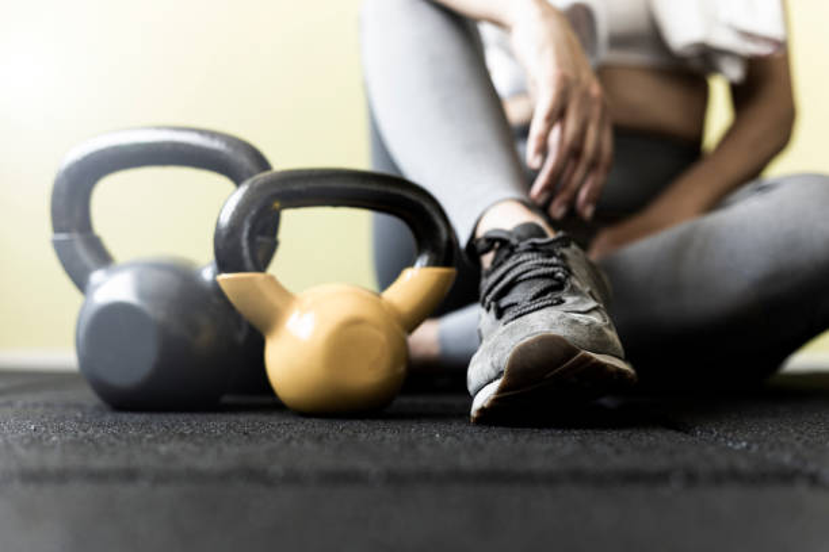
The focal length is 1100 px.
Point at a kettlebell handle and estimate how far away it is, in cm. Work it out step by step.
Position in the image: (328, 196)
Edge pixels: (220, 215), (442, 210)
Apparent span = √((442 - 220)² + (215 - 210)²) = 222 px
Actual span ≈ 18.6 cm
Distance = focal length × actual span / apparent span = 1100 × 18.6 / 222 = 92.2 cm
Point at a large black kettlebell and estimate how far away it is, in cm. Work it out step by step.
Position in the image: (157, 298)
Edge pixels: (130, 130), (179, 409)
Apparent span = √((179 - 130)² + (409 - 130)²) = 283 px
Actual span ≈ 25.2 cm
Distance = focal length × actual span / apparent span = 1100 × 25.2 / 283 = 98.0 cm
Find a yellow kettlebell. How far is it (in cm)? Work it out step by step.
Position in the image: (333, 318)
Edge pixels: (312, 172), (355, 410)
Apparent span = √((355 - 312)² + (410 - 172)²) = 242 px
Actual span ≈ 20.0 cm
Distance = focal length × actual span / apparent span = 1100 × 20.0 / 242 = 90.9 cm
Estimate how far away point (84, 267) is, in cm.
103.1
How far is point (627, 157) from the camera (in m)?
1.27
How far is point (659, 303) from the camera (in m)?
1.09
